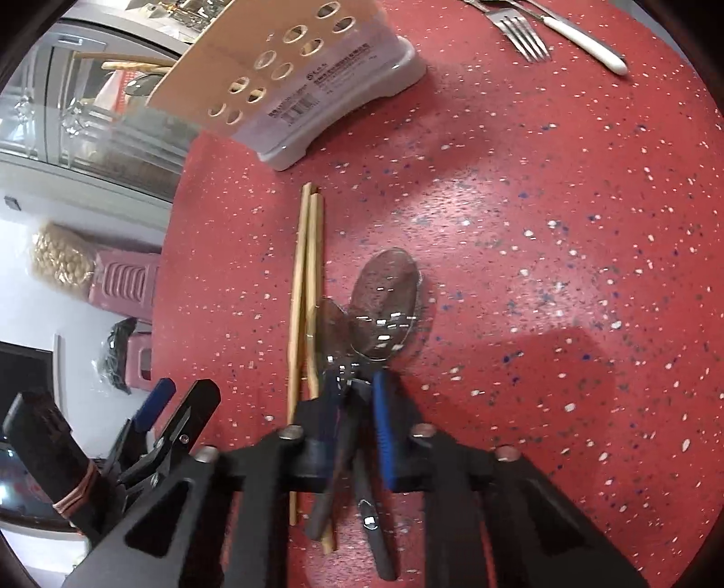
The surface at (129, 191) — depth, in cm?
71.8cm
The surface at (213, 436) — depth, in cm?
21.9cm
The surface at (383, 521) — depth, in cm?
11.4cm
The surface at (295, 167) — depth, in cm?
20.2cm
